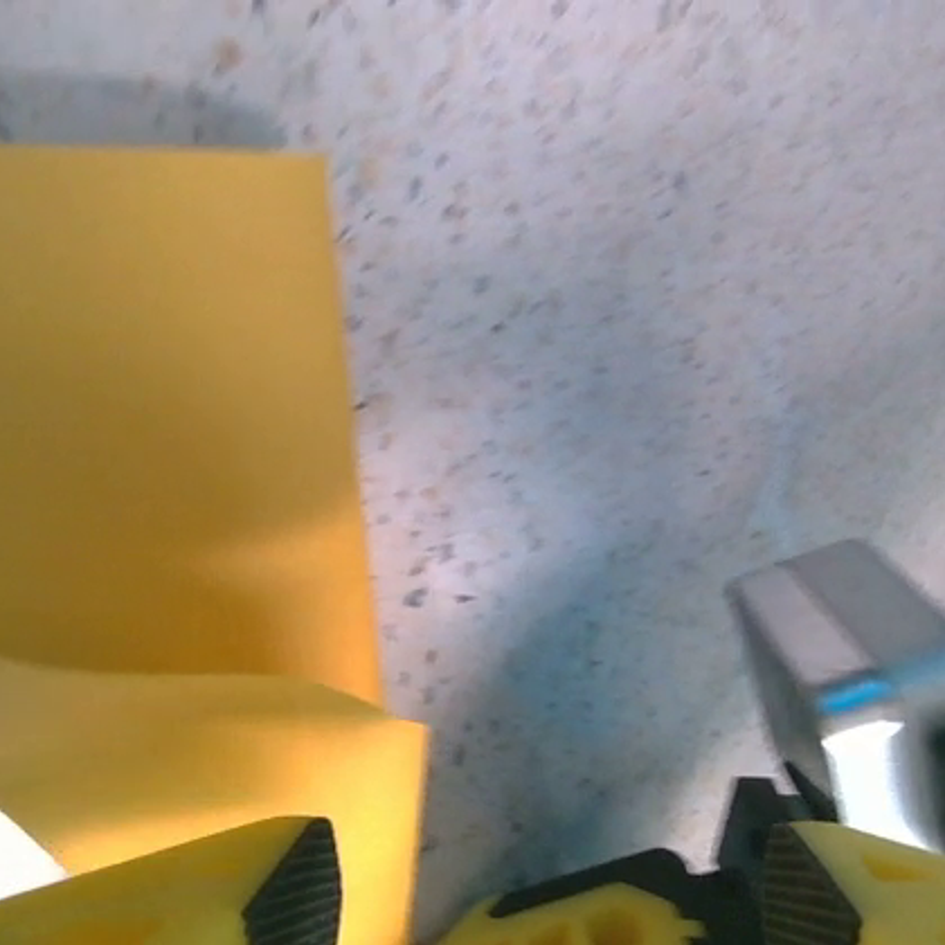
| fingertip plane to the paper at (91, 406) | 3.0 centimetres |
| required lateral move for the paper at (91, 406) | left |
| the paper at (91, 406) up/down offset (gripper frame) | 4.0 centimetres up |
